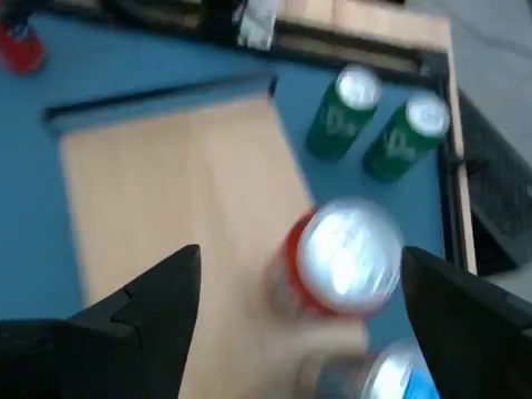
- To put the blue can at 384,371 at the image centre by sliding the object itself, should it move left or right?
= left
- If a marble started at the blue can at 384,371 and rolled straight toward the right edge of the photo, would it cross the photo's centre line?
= no
